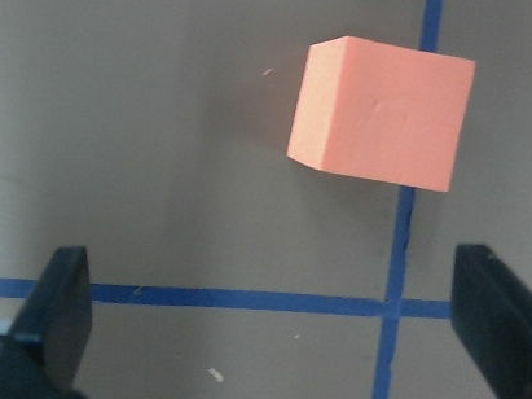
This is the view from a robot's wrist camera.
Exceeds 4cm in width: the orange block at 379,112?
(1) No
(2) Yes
(2)
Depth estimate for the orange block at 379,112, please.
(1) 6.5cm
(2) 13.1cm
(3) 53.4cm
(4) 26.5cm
(4)
